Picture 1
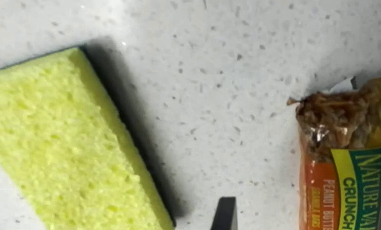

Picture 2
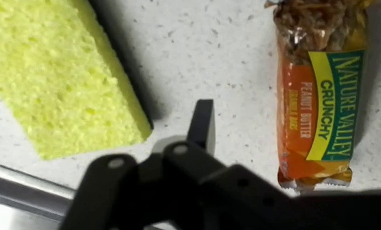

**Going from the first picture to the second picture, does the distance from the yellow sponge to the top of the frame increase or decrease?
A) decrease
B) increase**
A

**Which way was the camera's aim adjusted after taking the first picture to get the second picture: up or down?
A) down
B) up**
A

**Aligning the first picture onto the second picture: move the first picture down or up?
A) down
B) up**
B

